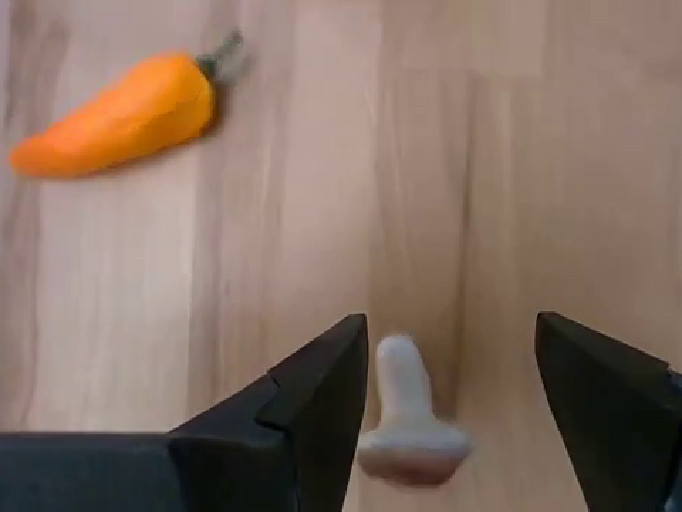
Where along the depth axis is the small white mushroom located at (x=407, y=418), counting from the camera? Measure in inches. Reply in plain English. It's roughly 4.5 inches from the lens.
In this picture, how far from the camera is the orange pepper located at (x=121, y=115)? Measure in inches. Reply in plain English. The camera is 4.2 inches from the orange pepper located at (x=121, y=115).
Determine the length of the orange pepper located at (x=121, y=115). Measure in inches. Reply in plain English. Somewhere around 2.2 inches.
